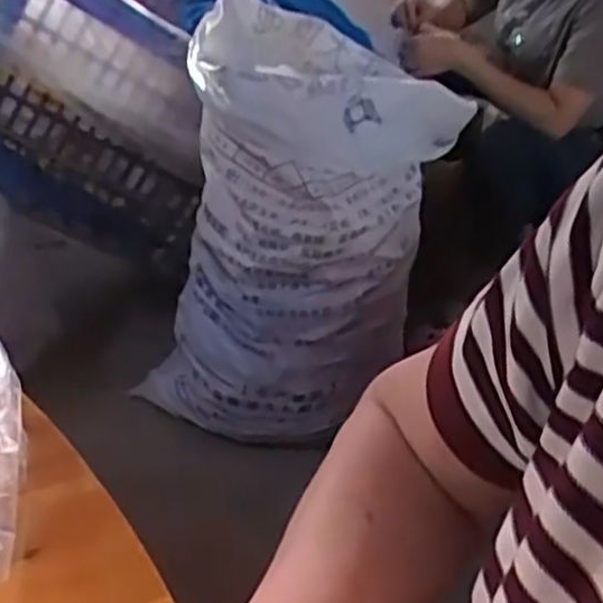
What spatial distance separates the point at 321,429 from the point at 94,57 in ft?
2.33

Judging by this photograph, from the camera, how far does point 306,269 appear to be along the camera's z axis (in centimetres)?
117.7

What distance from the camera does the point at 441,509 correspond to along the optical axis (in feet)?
1.13

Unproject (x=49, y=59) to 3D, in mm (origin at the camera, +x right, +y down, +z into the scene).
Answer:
(-399, -382, 1305)

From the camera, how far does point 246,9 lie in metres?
1.15

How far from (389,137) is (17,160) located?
0.65m

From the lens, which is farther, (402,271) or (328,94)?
(402,271)

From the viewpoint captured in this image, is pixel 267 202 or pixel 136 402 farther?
pixel 136 402

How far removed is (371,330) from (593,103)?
695 mm

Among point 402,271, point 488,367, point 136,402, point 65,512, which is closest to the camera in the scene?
point 488,367

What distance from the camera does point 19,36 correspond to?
49.36 inches

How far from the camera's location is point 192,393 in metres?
1.40

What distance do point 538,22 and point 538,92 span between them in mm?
137

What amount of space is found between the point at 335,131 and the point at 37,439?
83.2cm

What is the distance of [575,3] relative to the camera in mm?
1506

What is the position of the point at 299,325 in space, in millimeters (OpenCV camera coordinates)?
(-3, 37, 1245)

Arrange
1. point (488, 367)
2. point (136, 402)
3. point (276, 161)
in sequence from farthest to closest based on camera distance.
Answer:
point (136, 402), point (276, 161), point (488, 367)

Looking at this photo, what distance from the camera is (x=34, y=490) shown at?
0.36m

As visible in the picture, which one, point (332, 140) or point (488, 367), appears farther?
point (332, 140)

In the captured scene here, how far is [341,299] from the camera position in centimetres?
122.5

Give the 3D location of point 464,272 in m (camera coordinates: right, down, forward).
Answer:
(0.319, -0.055, 1.602)

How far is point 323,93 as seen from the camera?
44.71 inches

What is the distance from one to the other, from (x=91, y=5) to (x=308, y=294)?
22.86 inches
